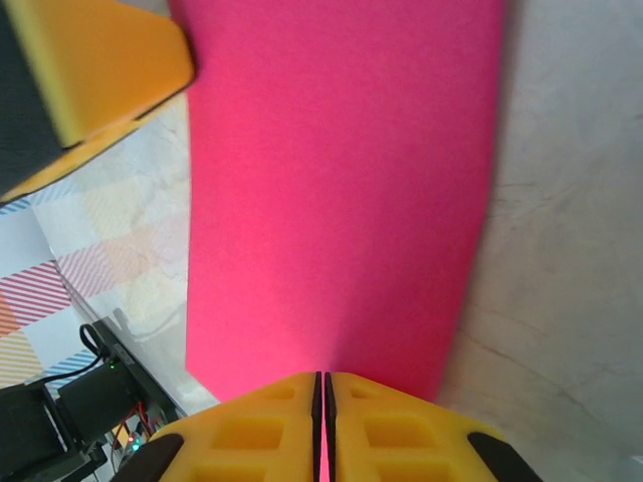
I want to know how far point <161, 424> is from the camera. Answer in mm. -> About 362 mm.
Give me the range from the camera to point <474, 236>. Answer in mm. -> It's 67 mm away.
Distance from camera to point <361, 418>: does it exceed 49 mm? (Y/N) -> Y.
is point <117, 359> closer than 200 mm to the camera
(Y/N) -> N.
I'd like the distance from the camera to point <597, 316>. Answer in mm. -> Somewhere near 58 mm.
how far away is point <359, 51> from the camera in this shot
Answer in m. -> 0.066 m from the camera.
